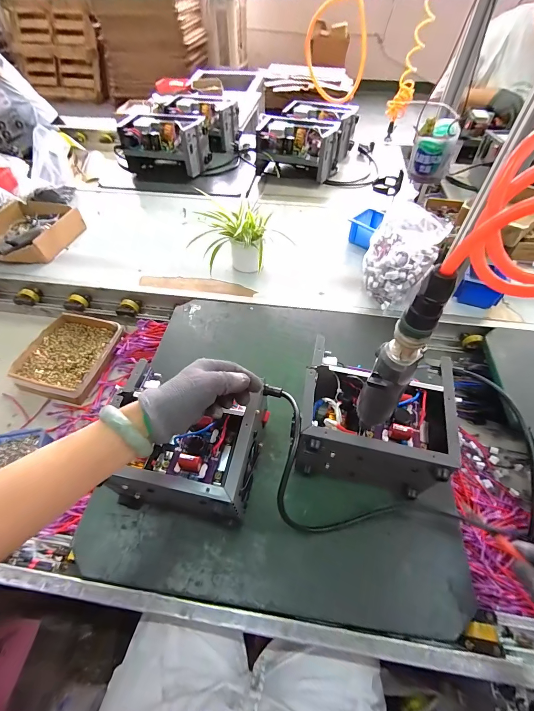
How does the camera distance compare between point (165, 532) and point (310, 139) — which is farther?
point (310, 139)

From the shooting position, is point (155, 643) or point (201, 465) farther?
point (155, 643)

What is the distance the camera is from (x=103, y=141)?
1.608m

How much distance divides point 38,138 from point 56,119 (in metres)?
0.897

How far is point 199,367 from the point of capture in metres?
0.385

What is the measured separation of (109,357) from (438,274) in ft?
2.486

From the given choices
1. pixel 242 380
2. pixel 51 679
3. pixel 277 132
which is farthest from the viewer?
pixel 277 132

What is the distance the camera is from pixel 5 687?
2.233 ft

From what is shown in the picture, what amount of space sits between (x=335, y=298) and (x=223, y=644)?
2.379 feet

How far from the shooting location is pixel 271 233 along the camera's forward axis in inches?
33.53

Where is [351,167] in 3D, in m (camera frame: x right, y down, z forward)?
(0.349, -0.778, 1.313)

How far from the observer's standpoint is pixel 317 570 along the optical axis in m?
0.470

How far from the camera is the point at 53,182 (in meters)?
1.135

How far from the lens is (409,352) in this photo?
0.274 m

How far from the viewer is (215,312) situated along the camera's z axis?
31.08 inches

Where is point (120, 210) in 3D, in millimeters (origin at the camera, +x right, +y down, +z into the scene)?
(-521, -518, 1129)

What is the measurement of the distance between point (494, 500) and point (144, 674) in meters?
0.631

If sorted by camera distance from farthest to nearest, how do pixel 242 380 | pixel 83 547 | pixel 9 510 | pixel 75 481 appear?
1. pixel 83 547
2. pixel 242 380
3. pixel 75 481
4. pixel 9 510

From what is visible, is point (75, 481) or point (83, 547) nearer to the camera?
point (75, 481)

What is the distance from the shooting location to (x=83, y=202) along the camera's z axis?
1129mm

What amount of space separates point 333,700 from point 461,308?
0.797 m

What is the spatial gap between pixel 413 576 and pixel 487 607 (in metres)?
0.131

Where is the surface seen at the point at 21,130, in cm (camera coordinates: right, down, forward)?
(-119.6, -109.8, 154.6)
